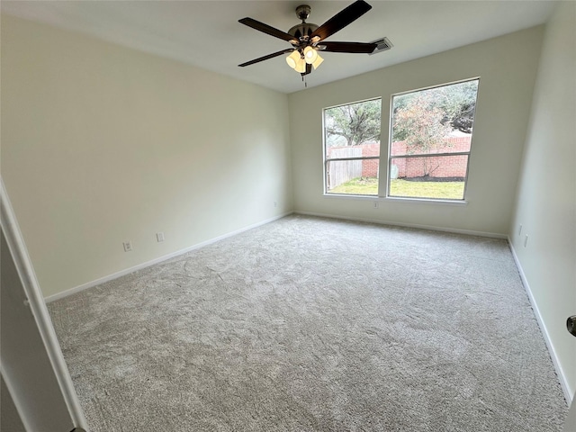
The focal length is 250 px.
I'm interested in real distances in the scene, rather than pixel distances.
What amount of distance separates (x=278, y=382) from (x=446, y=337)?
47.1 inches

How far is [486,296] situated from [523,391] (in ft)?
3.19

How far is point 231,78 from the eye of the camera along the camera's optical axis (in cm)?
383

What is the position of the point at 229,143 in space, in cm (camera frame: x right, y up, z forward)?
(-93, 116, 394)

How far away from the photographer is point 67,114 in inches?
93.7

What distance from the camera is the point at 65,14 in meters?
2.10

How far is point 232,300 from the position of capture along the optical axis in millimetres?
2291

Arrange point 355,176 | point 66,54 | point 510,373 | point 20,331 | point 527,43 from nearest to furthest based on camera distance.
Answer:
point 20,331 → point 510,373 → point 66,54 → point 527,43 → point 355,176

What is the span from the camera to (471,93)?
130 inches

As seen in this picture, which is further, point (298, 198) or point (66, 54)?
point (298, 198)

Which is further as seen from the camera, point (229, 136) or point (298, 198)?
point (298, 198)

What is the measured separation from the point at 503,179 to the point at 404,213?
132 centimetres

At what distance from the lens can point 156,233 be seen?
3184mm

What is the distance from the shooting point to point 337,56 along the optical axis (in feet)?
10.5

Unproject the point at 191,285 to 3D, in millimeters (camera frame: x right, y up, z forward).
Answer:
(-1017, -733, 2586)

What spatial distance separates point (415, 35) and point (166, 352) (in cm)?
391

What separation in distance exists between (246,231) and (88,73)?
285cm

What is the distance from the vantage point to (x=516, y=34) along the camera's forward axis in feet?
9.32

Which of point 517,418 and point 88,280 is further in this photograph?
point 88,280

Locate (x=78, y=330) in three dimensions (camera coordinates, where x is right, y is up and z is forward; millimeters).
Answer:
(-1678, -920, 1974)

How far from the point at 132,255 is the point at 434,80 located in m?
4.62

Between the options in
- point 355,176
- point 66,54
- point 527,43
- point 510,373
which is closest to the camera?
point 510,373

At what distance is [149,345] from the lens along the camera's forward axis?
5.85 ft
